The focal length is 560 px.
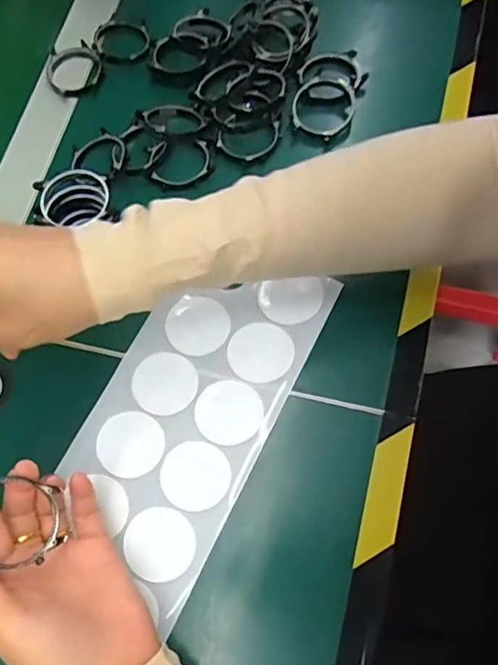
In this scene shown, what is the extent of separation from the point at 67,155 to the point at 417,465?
37.7 cm

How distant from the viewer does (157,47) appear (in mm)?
490

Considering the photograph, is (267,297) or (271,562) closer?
(267,297)

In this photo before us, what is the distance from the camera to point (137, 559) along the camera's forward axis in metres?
0.312

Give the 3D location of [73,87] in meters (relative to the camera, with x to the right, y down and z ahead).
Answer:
(-0.146, -0.197, 0.481)

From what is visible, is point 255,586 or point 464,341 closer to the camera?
point 255,586

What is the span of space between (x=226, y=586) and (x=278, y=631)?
0.264ft

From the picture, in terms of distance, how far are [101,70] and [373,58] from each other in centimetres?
21.8

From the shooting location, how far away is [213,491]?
1.077 feet

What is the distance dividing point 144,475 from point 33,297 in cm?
13.3

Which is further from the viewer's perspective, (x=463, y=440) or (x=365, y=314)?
(x=463, y=440)

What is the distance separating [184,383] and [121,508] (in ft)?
0.293

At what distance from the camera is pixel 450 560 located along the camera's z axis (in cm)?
39.9

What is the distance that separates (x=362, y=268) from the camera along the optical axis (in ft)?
1.121

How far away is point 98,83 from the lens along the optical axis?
0.485 metres

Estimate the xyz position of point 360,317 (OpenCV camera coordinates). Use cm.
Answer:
(7.2, -0.7, 38.2)

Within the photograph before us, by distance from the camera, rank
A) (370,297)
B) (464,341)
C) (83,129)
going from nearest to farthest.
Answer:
(370,297) < (83,129) < (464,341)

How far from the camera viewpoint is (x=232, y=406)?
0.355 meters

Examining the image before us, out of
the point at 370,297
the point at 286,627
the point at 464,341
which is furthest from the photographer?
the point at 464,341

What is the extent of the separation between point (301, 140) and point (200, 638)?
1.667 feet

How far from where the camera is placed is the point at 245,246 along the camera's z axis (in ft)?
0.949

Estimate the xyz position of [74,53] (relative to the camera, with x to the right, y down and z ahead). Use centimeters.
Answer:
(-14.9, -23.1, 49.9)

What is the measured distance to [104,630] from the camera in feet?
0.821
